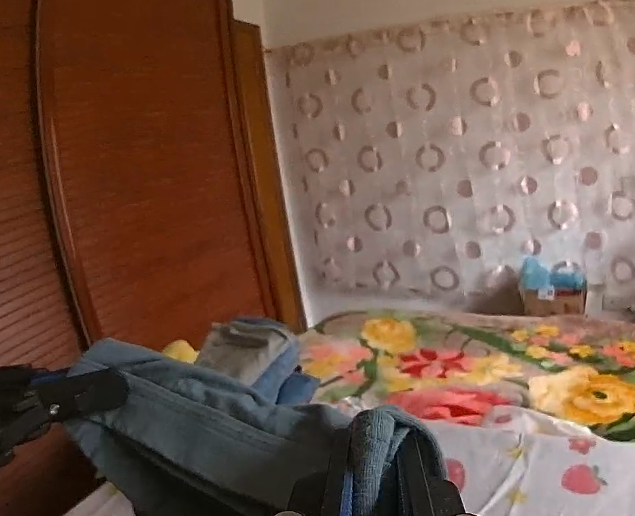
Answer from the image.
Between the white fruit-print sheet seen at (x=588, y=488) and the pants seen at (x=205, y=433), the nearer to the camera turns out to be the pants.
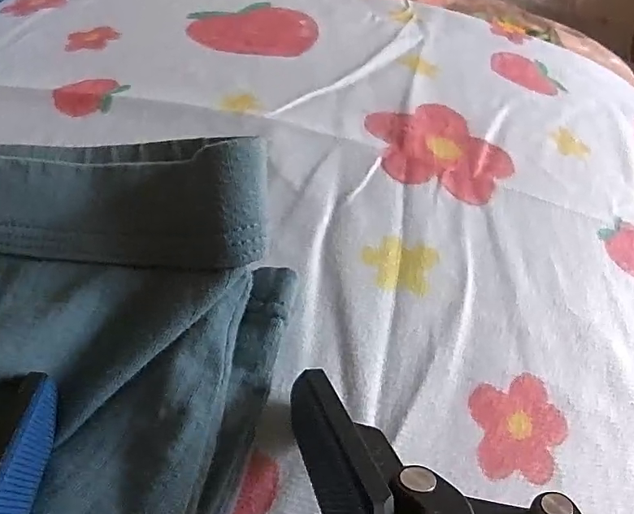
Between the flowered sheet seen at (x=471, y=221) and the spot at pixel (x=468, y=70), the nearer to the camera turns out to be the flowered sheet seen at (x=471, y=221).
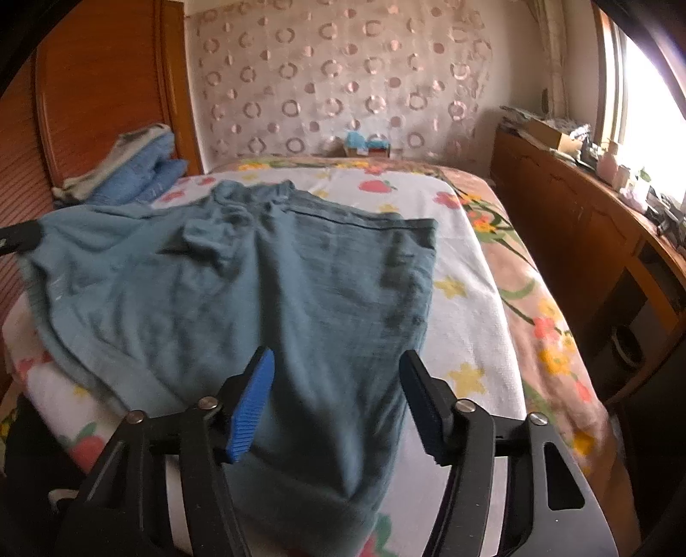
Between the spot at pixel (x=259, y=326) and the spot at pixel (x=236, y=88), the nearer to the camera turns out to be the spot at pixel (x=259, y=326).
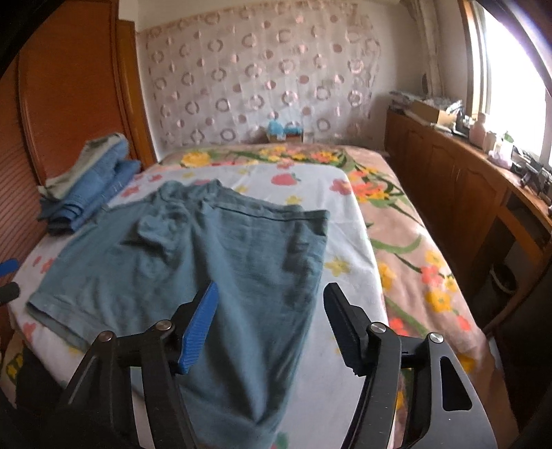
Between the pants seen at (x=193, y=256) and the spot at pixel (x=183, y=140), the nearer to the camera turns out to be the pants seen at (x=193, y=256).
